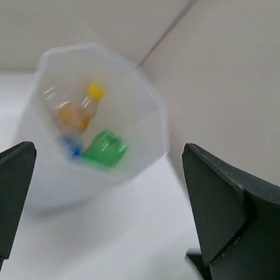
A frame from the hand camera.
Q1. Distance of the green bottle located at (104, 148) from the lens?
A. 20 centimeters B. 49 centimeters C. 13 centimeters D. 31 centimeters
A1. B.

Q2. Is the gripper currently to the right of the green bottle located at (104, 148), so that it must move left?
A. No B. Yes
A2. B.

